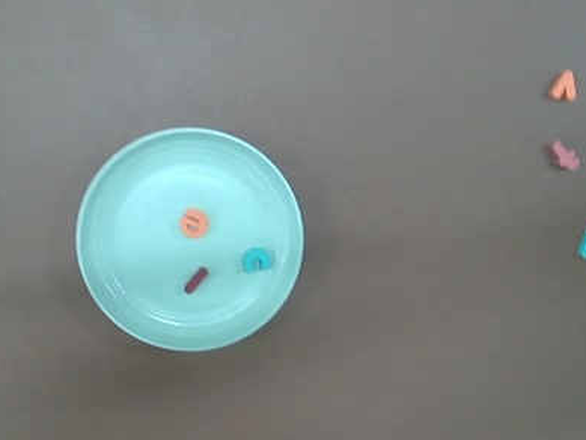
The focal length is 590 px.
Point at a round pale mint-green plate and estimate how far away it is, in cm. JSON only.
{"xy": [137, 258], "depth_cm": 53.2}
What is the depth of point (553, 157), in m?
0.553
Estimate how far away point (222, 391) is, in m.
0.573
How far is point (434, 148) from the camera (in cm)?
54.0
